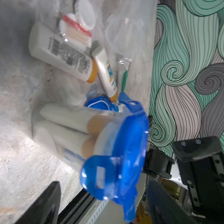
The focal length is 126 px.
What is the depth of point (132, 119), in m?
0.109
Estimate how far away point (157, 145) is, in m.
0.779
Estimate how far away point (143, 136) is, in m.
0.125
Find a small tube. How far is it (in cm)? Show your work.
Pixel: (106, 74)
Edges: (96, 47), (115, 101)
Span in the image = √((115 − 96)² + (101 − 47)²) = 57 px
Physical span ≈ 12.2 cm
Depth = focal length × physical span / span in the image = 126 × 12.2 / 57 = 27.0 cm
